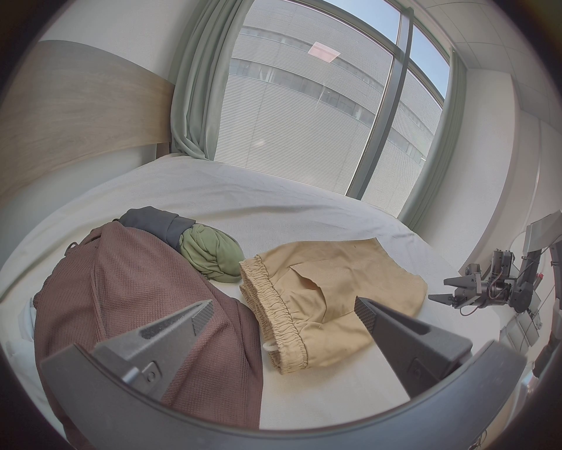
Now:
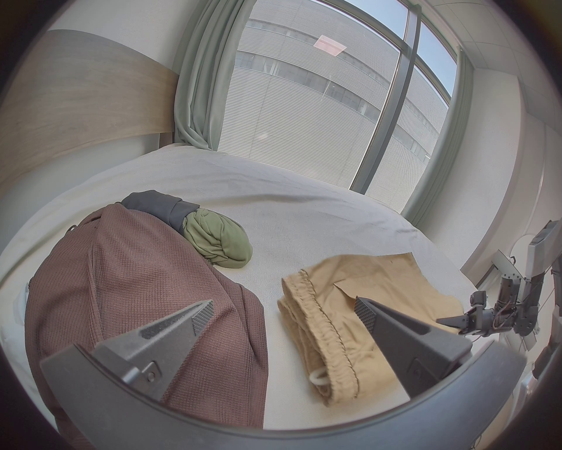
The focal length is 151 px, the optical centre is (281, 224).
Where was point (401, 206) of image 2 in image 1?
[398, 210]
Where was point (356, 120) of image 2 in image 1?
[351, 125]
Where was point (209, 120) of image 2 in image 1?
[205, 130]
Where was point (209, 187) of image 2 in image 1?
[205, 200]
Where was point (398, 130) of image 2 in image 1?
[393, 133]
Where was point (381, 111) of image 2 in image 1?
[375, 115]
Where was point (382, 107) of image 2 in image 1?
[377, 111]
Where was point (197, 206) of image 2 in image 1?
[193, 222]
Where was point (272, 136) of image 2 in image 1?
[268, 144]
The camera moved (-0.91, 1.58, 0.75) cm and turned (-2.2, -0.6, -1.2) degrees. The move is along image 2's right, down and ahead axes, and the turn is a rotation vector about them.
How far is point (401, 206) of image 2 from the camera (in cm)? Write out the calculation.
Match in image 1: (398, 210)
Lens distortion: too large to triangulate
Estimated depth ~ 146.9 cm
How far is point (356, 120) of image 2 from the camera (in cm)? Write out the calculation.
Match in image 1: (351, 125)
Lens distortion: too large to triangulate
Estimated depth ~ 106.8 cm
